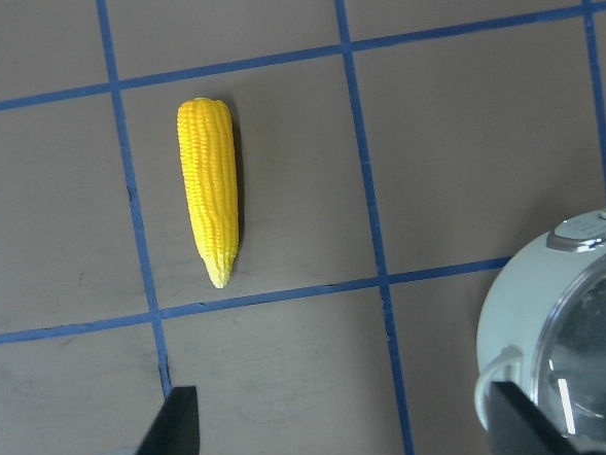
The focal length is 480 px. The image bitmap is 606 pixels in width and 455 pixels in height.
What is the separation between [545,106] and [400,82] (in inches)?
5.83

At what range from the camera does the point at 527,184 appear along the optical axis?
1.583 ft

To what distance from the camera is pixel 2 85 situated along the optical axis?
1.601 feet

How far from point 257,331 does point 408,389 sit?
169 millimetres

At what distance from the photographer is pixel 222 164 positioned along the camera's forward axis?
17.73 inches

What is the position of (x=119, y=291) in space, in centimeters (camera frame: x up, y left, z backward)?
(-6.7, 19.2, -50.0)

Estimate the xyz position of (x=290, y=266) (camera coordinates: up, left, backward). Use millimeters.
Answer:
(-40, 13, -494)

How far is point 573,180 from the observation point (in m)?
0.48

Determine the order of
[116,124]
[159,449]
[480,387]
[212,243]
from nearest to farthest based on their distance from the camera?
[159,449], [480,387], [212,243], [116,124]

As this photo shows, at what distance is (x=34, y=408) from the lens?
1.669ft

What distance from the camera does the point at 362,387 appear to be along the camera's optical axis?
499 millimetres

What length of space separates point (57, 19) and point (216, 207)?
260mm

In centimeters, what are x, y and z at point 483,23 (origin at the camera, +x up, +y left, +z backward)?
(20.5, -18.1, -47.4)

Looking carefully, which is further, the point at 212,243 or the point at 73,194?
the point at 73,194

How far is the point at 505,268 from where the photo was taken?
0.45m

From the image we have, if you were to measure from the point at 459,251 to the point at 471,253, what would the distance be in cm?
1.3

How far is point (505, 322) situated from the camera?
40.5cm

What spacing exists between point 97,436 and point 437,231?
1.378 ft

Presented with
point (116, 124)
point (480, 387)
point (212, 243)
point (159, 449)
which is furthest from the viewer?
point (116, 124)

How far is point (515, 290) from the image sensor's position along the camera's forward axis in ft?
1.34

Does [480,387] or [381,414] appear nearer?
[480,387]

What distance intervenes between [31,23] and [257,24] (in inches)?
9.16
